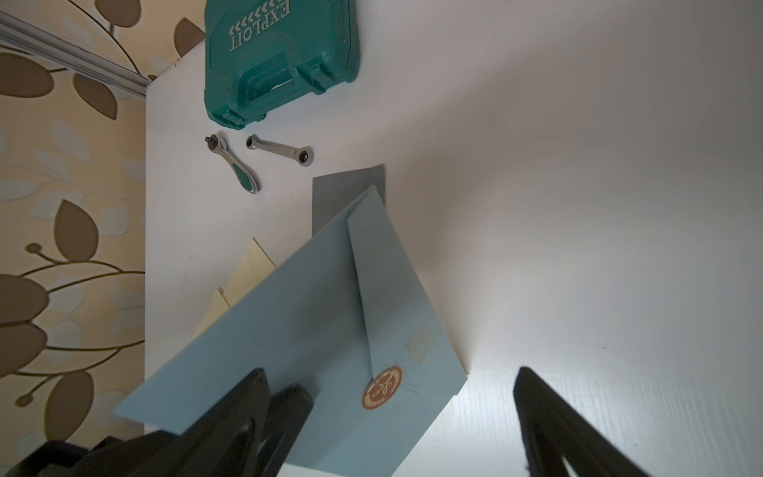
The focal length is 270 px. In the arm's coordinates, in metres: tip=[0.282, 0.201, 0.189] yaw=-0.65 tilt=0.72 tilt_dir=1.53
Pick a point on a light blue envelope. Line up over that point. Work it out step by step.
Light blue envelope: at (337, 318)
Going straight down, the gripper lands at: (473, 310)
Error right in the image: about -0.036 m
Error up in the image: about 0.016 m, after correcting for the viewing angle (in raw pixels, the point is below the landing spot)
Image right, in the arm's axes = (cos(yaw), sin(yaw)) = (cos(-0.65), sin(-0.65)) = (0.796, -0.605)
Image up, in the arm's axes = (-sin(yaw), cos(yaw)) = (0.605, 0.796)
Move = error right * image right + error up * image up = -0.036 * (0.796, -0.605) + 0.016 * (0.605, 0.796) = (-0.019, 0.035) m
Target = tip + move = (0.282, 0.201) + (-0.019, 0.035) = (0.263, 0.236) m
Distance to move = sqrt((-0.019)^2 + 0.035^2) = 0.040 m
Already lined up (within 0.02 m)? 0.040 >= 0.02, so no
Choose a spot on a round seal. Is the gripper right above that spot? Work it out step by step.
Round seal: at (382, 388)
Going straight down, the gripper lands at: (473, 310)
Error right in the image: about -0.041 m
Error up in the image: about -0.035 m
Image right, in the arm's axes = (cos(yaw), sin(yaw)) = (cos(-0.65), sin(-0.65)) = (0.796, -0.605)
Image up, in the arm's axes = (-sin(yaw), cos(yaw)) = (0.605, 0.796)
Move = error right * image right + error up * image up = -0.041 * (0.796, -0.605) + (-0.035) * (0.605, 0.796) = (-0.054, -0.003) m
Target = tip + move = (0.282, 0.201) + (-0.054, -0.003) = (0.228, 0.198) m
Distance to move = sqrt((-0.054)^2 + (-0.003)^2) = 0.054 m
Lined up (within 0.02 m)? 0.054 >= 0.02, so no
